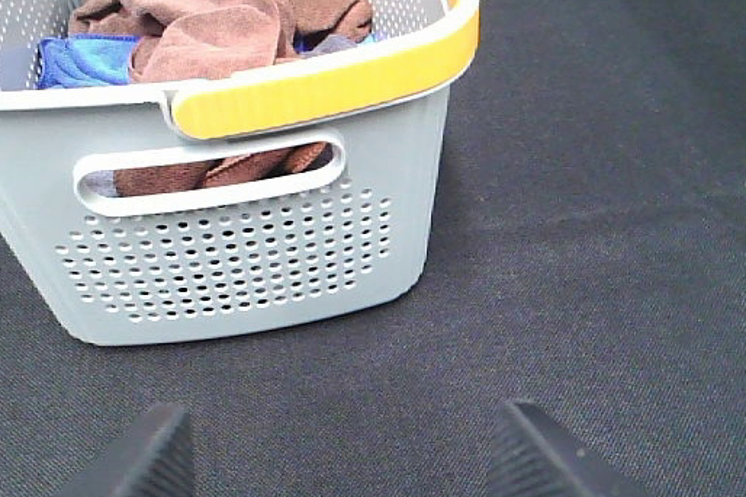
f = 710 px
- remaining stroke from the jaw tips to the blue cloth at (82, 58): 40.8cm
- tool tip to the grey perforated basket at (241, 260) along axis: 25.0cm
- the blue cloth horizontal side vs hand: left
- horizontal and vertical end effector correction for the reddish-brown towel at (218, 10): left: 7.4cm, up: 6.1cm
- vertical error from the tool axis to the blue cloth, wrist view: up: 3.0cm
